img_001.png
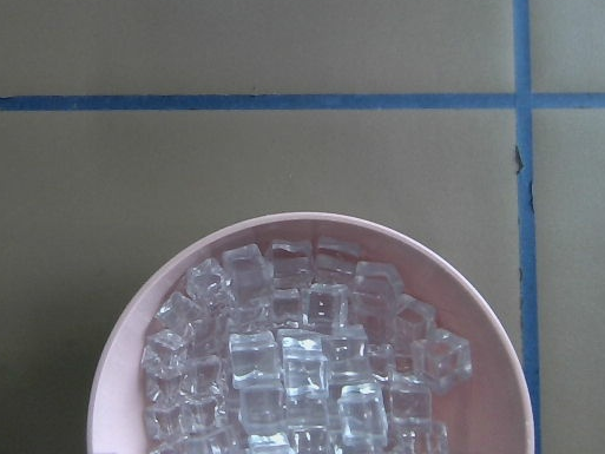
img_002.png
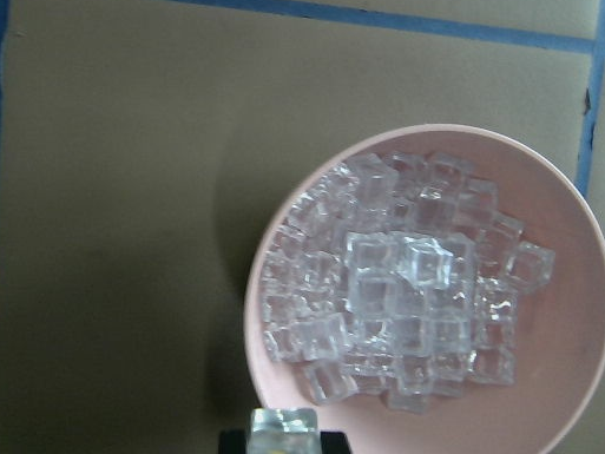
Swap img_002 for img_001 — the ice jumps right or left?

Right

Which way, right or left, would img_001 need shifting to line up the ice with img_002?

Left

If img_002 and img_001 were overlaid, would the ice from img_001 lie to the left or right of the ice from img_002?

Right

